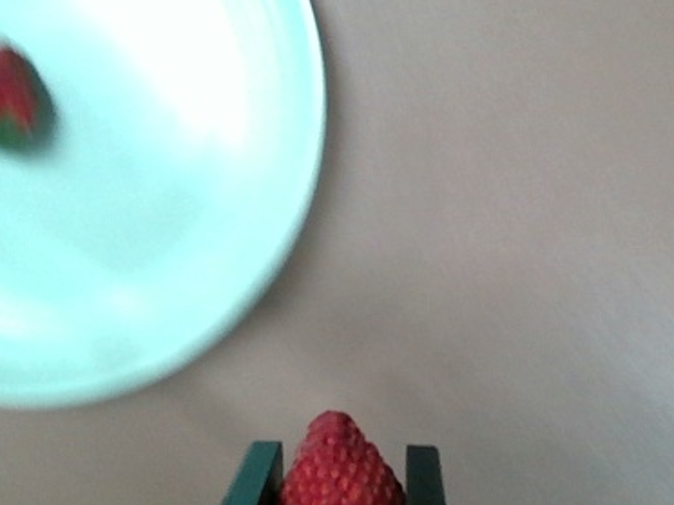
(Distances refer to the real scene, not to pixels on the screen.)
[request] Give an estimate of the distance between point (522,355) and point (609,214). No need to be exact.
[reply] ~6 centimetres
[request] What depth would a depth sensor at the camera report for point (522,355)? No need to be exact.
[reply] ~25 centimetres
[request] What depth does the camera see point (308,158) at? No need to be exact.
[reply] ~22 centimetres
